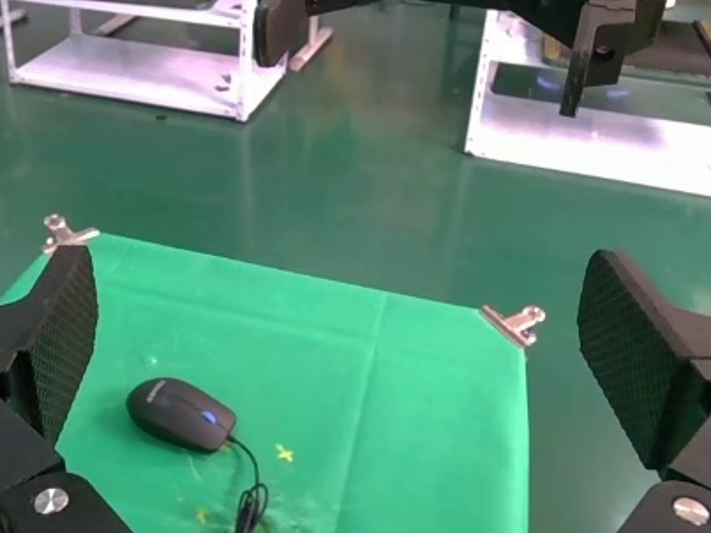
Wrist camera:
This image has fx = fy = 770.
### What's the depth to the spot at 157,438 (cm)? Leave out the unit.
69.5

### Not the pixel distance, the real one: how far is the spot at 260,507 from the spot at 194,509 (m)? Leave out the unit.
0.055

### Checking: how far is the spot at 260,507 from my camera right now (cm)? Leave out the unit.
65.1

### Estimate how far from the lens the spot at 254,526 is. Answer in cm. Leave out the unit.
63.8

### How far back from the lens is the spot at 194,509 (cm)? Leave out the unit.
64.5

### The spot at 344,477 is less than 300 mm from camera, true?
no

